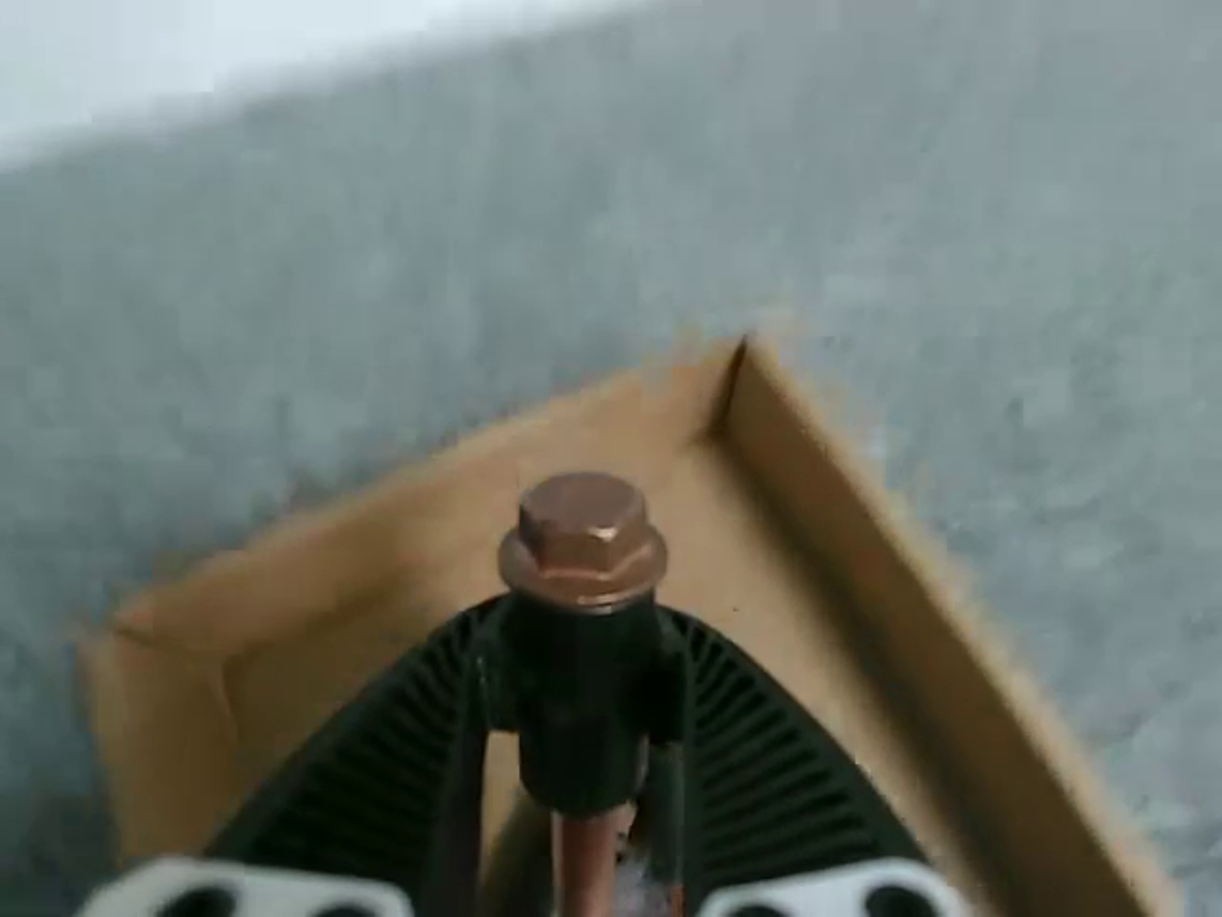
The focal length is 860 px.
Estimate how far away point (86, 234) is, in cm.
28.7
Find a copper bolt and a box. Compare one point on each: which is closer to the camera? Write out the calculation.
Copper bolt: at (583, 549), depth ~ 9.6 cm
Box: at (214, 673), depth ~ 20.7 cm
Compare the depths: 9.6 < 20.7
Closer to the camera: copper bolt
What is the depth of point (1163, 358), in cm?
25.1
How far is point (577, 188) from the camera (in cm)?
29.0
